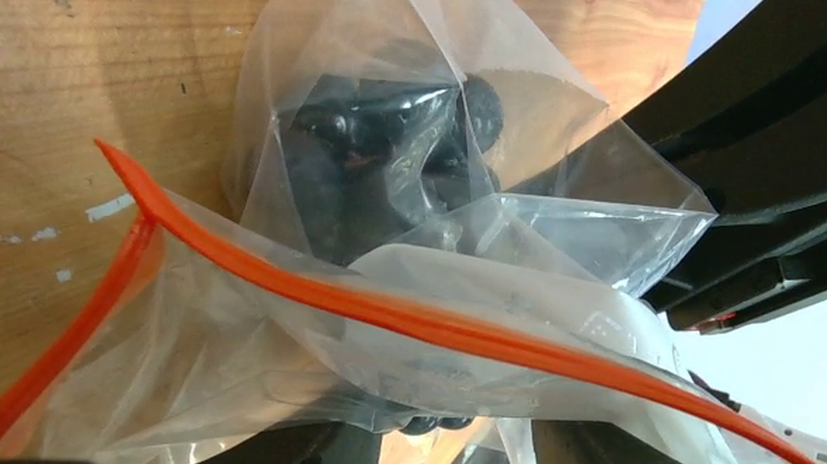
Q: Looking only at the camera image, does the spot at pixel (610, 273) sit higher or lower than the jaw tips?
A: higher
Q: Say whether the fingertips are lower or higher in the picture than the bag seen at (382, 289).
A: lower
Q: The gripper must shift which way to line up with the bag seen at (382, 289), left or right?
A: left
